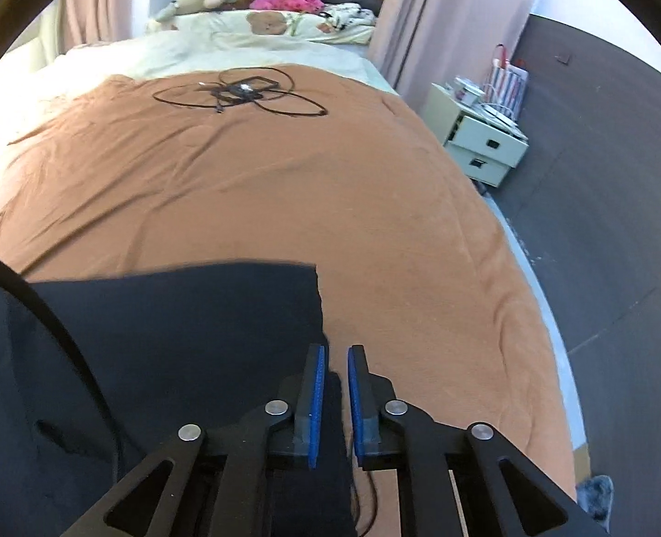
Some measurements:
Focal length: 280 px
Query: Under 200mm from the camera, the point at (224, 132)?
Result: no
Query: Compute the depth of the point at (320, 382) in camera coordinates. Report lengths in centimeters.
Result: 8.3cm
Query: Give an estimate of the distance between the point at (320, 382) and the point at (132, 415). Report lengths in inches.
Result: 5.1in
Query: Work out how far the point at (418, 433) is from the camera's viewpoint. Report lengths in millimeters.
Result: 59mm
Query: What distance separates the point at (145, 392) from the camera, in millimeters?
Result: 131mm
